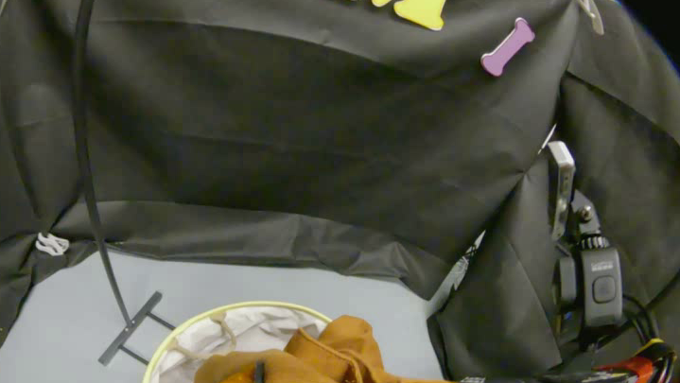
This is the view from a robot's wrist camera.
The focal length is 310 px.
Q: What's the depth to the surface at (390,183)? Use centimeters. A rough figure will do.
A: 91 cm
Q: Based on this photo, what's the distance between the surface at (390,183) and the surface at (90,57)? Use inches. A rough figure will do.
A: 35 in
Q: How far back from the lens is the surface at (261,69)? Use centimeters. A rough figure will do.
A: 60 cm
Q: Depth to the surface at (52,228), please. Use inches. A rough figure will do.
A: 26 in
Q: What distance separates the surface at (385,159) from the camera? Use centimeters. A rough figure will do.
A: 84 cm
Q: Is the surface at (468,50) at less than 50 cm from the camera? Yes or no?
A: No
